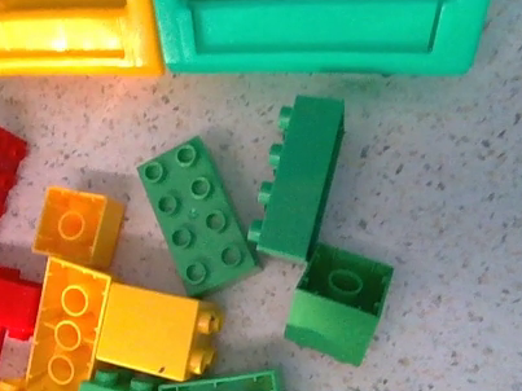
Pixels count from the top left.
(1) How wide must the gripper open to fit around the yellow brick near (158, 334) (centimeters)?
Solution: ~3 centimeters
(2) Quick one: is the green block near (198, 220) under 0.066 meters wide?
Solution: Yes
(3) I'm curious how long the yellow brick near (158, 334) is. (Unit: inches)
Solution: ~2 inches
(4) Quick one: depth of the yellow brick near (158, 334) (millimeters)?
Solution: ~200 millimeters
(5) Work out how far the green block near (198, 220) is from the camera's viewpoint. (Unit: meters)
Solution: ~0.22 meters
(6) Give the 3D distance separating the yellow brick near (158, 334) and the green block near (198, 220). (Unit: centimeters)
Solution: ~5 centimeters
